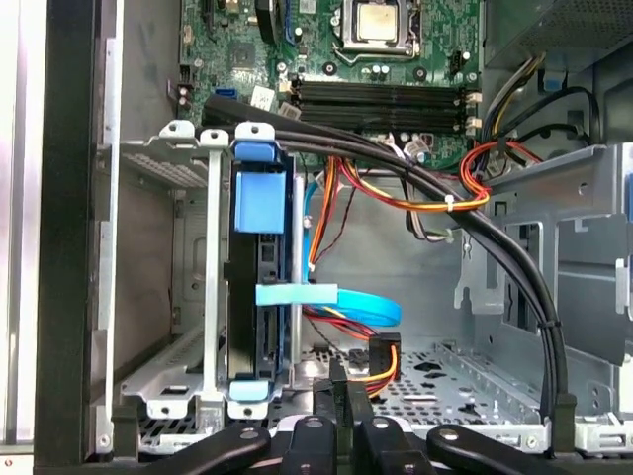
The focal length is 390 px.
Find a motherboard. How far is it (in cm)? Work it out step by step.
Pixel: (366, 66)
Endpoints: (180, 81), (478, 85)
Size in pixels = √((478 - 180)² + (85 - 81)²) = 298 px
Actual size ≈ 24.2 cm
Distance = focal length · actual size / size in pixels = 390 · 24.2 / 298 = 31.7 cm
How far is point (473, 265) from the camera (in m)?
0.279
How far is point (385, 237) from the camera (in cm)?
33.6
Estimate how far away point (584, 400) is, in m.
0.199
